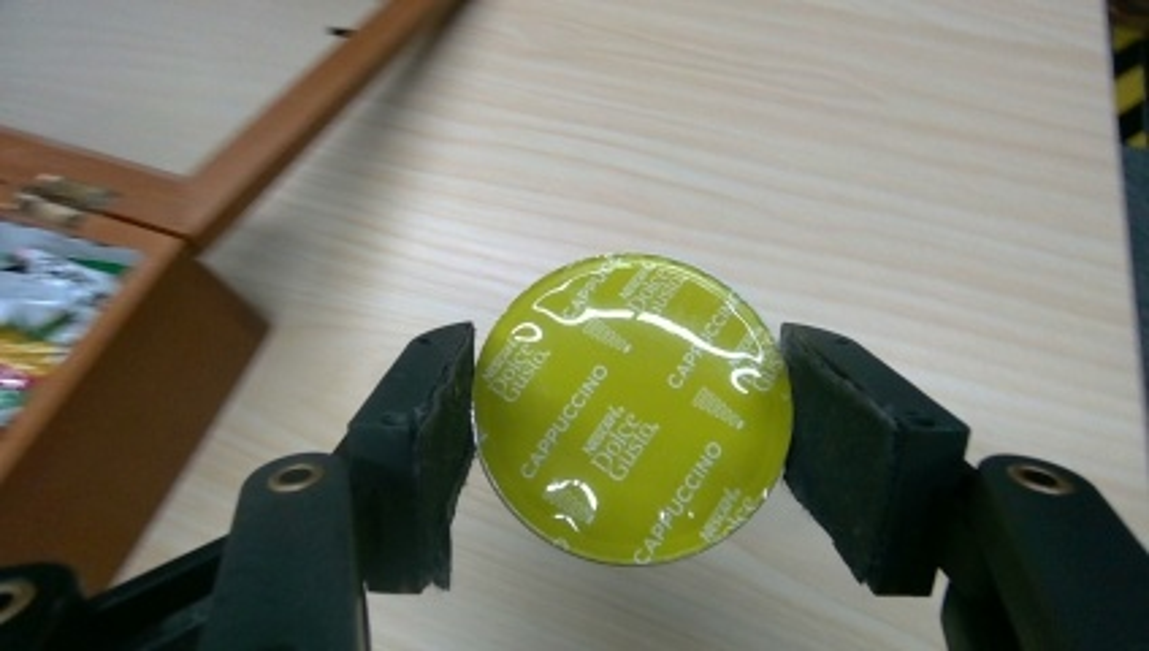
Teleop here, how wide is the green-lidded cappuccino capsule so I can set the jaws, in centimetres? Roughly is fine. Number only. 5
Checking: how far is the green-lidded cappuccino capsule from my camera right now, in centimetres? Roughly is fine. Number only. 9
